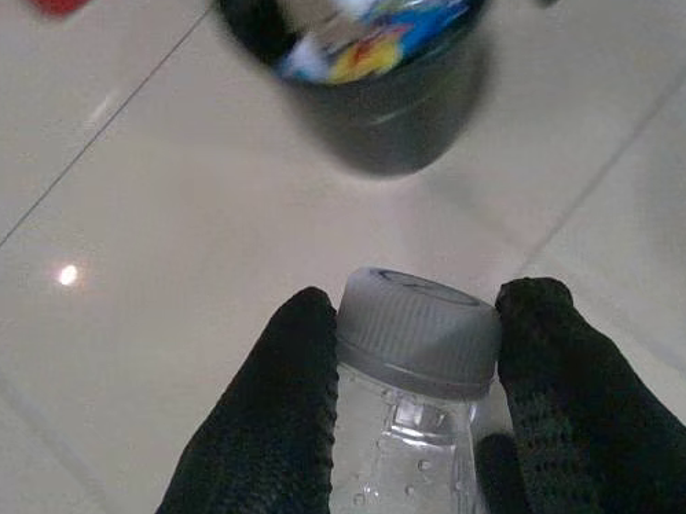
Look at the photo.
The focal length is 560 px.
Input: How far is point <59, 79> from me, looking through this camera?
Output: 85.0 cm
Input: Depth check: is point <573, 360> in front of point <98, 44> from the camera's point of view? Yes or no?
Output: yes
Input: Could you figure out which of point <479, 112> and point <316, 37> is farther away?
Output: point <479, 112>
